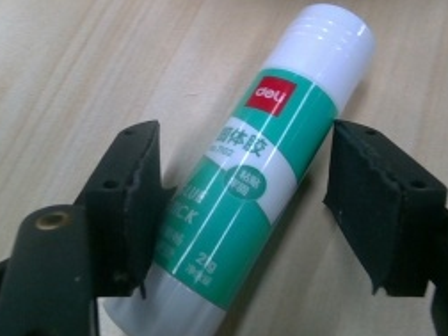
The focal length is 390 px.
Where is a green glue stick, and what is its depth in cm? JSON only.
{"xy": [228, 205], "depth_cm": 8.2}
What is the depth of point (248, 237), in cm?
8.2
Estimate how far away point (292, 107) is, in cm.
8.9
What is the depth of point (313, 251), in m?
0.11
